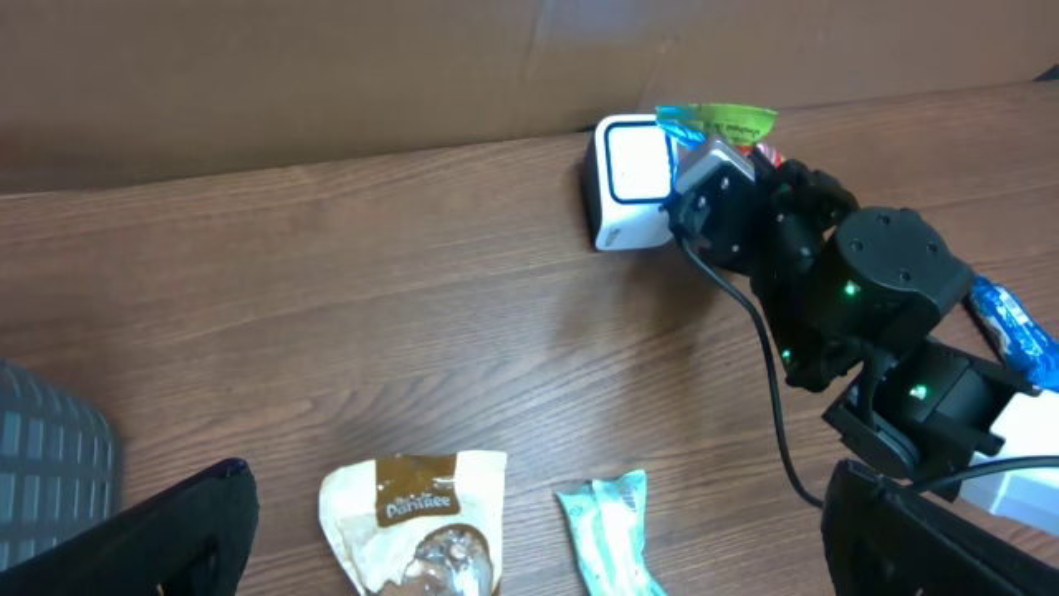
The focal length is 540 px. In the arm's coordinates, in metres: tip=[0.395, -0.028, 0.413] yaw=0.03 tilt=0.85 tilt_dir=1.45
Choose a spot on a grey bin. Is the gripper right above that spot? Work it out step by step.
Grey bin: at (60, 447)
Spot straight below the gripper: (454, 509)
Gap right in the picture ≈ -0.269 m
Gap up in the picture ≈ 0.035 m
Picture right, in the arm's axes = (cos(yaw), sin(yaw)) = (cos(0.03), sin(0.03)) = (1.000, 0.030)
Picture up, in the arm's axes = (-sin(yaw), cos(yaw)) = (-0.030, 1.000)
Move = gap right × picture right + gap up × picture up = -0.269 × (1.000, 0.030) + 0.035 × (-0.030, 1.000) = (-0.270, 0.027) m
Goal = tip + move = (0.395, -0.028) + (-0.270, 0.027) = (0.125, -0.001) m
Distance to move = √((-0.270)² + 0.027²) = 0.271 m
Lined up (within 0.02 m)? 0.271 ≥ 0.02, so no
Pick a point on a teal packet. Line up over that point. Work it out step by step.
Teal packet: at (604, 507)
Spot straight below the gripper: (454, 509)
Gap right in the picture ≈ 0.135 m
Gap up in the picture ≈ 0.003 m
Picture right, in the arm's axes = (cos(yaw), sin(yaw)) = (cos(0.03), sin(0.03)) = (1.000, 0.030)
Picture up, in the arm's axes = (-sin(yaw), cos(yaw)) = (-0.030, 1.000)
Move = gap right × picture right + gap up × picture up = 0.135 × (1.000, 0.030) + 0.003 × (-0.030, 1.000) = (0.135, 0.007) m
Goal = tip + move = (0.395, -0.028) + (0.135, 0.007) = (0.530, -0.021) m
Distance to move = √(0.135² + 0.007²) = 0.135 m
Lined up already (within 0.02 m)? 0.135 ≥ 0.02, so no
